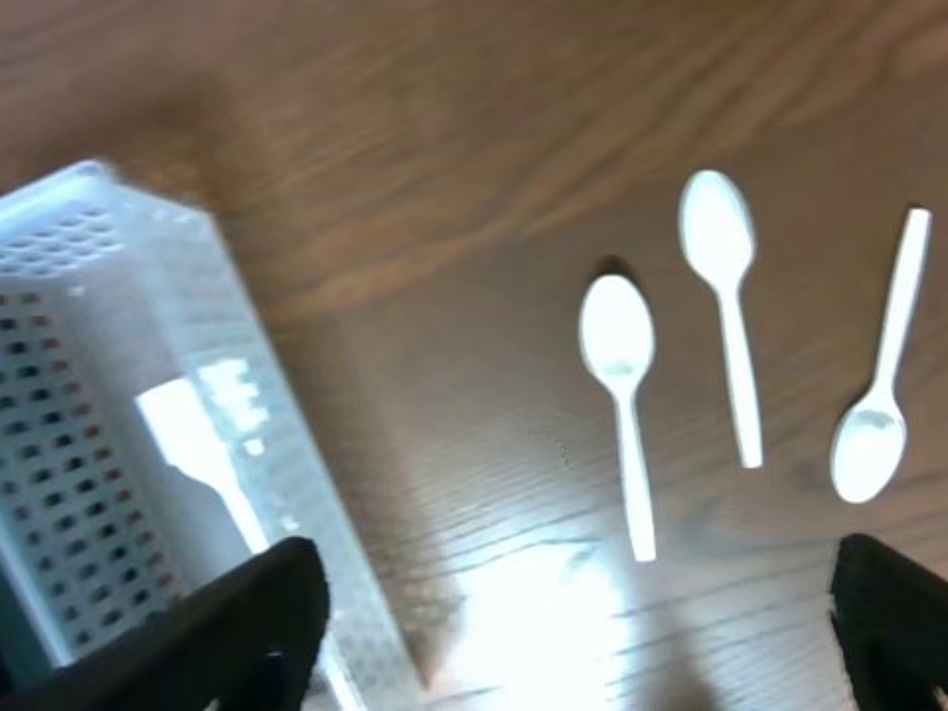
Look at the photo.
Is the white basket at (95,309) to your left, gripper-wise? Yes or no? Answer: yes
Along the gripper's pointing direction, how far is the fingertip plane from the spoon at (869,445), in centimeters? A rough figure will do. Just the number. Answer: 24
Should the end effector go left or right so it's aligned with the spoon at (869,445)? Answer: right
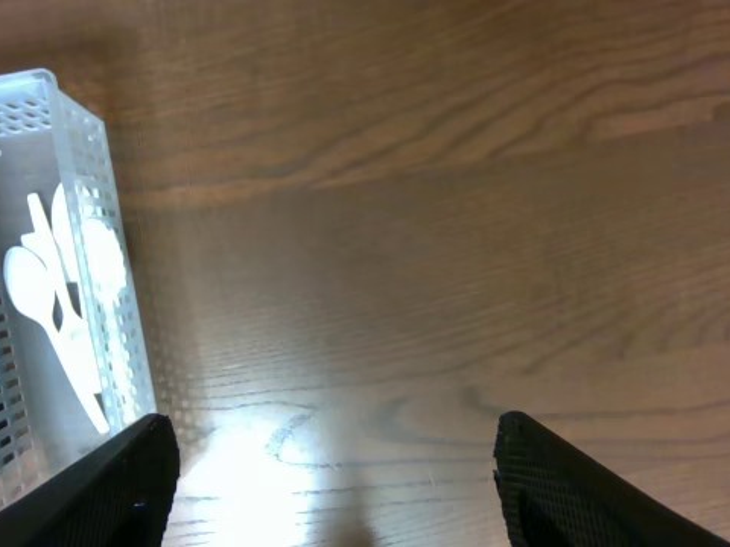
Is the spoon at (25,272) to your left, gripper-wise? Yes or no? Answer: yes
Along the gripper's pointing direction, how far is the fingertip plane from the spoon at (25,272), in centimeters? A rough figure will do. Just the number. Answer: 28
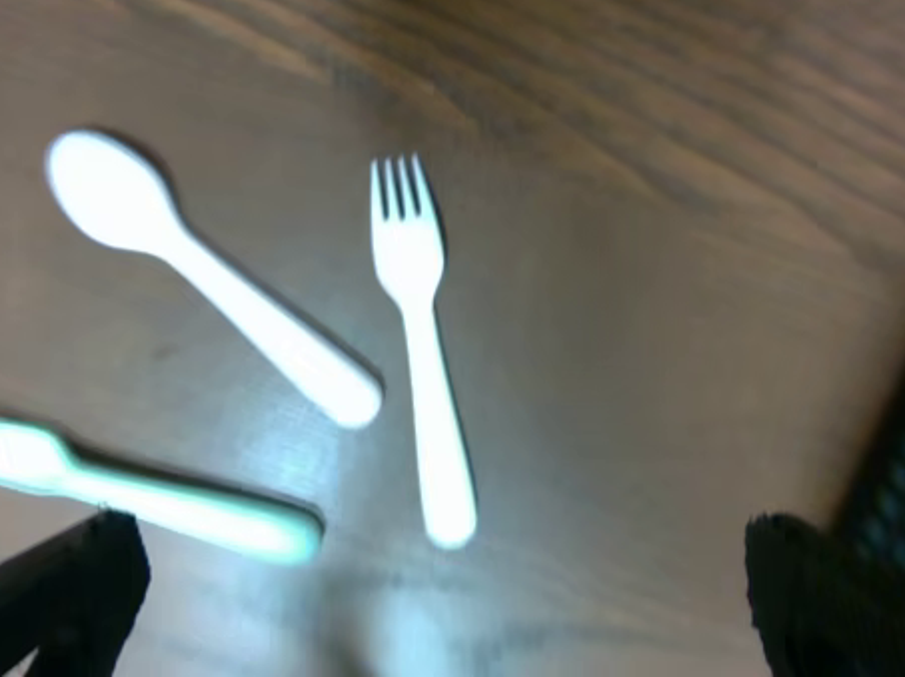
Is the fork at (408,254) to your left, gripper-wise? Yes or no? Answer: yes
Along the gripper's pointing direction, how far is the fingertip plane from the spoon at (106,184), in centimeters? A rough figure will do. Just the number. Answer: 17
